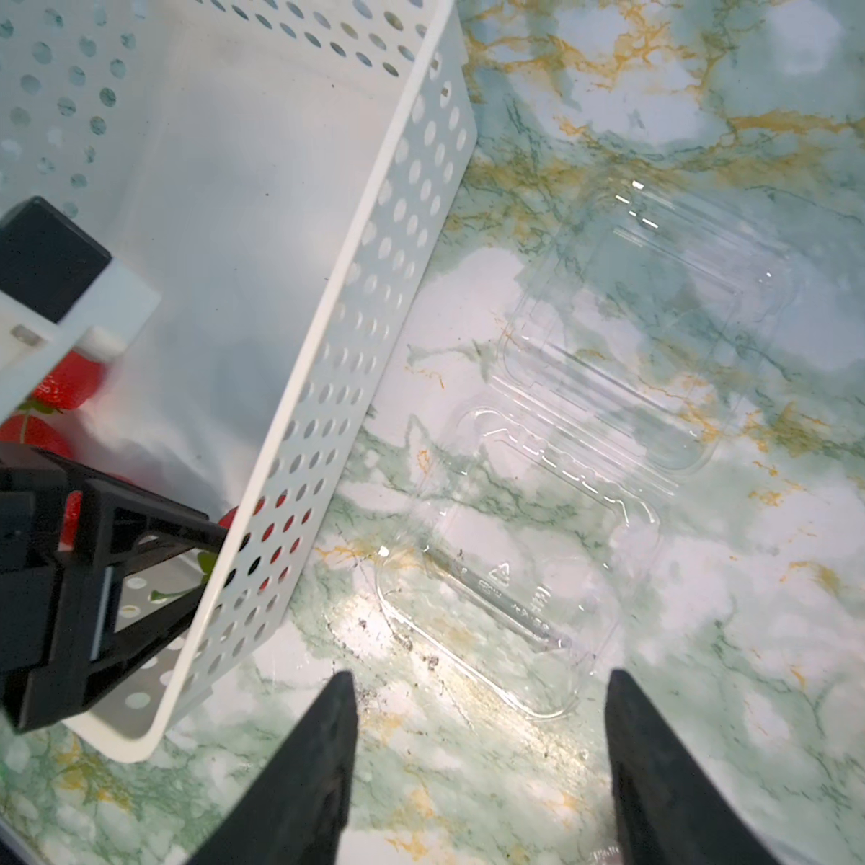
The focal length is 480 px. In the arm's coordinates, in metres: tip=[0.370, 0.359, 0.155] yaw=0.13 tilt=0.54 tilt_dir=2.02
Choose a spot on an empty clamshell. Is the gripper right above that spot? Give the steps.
Empty clamshell: at (571, 450)
Spot straight below the gripper: (523, 549)
Offset right in the image ≈ 0.023 m
Offset up in the image ≈ 0.045 m
Image right, in the arm's axes = (cos(yaw), sin(yaw)) = (cos(0.13), sin(0.13)) = (0.992, 0.130)
Image up, in the arm's axes = (-sin(yaw), cos(yaw)) = (-0.130, 0.992)
Move = offset right × image right + offset up × image up = 0.023 × (0.992, 0.130) + 0.045 × (-0.130, 0.992) = (0.017, 0.048) m
Target = tip + move = (0.370, 0.359) + (0.017, 0.048) = (0.387, 0.407) m
Length of the move = √(0.017² + 0.048²) = 0.051 m
Lined up (within 0.02 m)? 0.051 ≥ 0.02, so no
